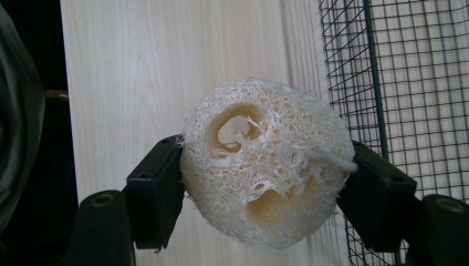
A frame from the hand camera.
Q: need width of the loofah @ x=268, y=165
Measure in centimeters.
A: 5.3 centimeters.
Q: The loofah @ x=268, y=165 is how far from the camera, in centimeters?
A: 7.1 centimeters.
